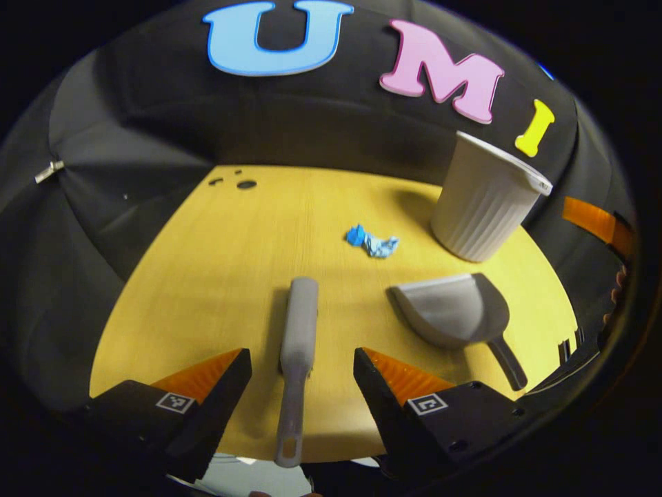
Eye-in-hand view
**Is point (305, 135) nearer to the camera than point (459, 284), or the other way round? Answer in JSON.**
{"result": "point (459, 284)"}

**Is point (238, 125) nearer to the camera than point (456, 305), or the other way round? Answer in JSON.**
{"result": "point (456, 305)"}

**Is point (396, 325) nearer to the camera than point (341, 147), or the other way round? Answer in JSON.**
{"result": "point (396, 325)"}

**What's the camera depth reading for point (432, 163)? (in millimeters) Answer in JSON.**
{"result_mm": 590}

